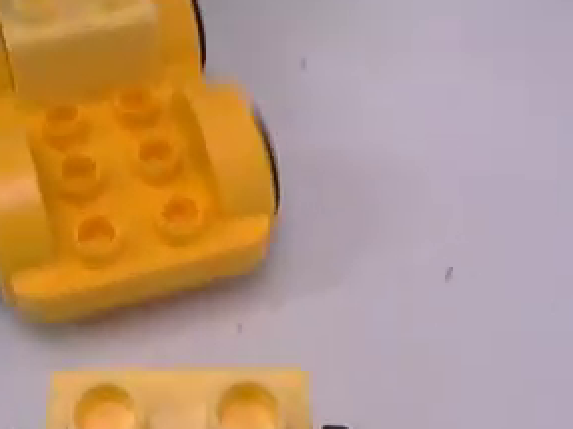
Q1. Between pixel (158, 326) and pixel (264, 38), how much farther out is the latter? Round it.
A1. 2 inches

Q2. Taking depth into account, what's the distance between pixel (158, 326) and pixel (280, 334)? Round it.
A2. 1 inch

Q3. Please report the distance between the lens and pixel (198, 28). Round it.
A3. 7 inches

Q4. How far into the scene is pixel (280, 334), counting from the camera? Round it.
A4. 6 inches

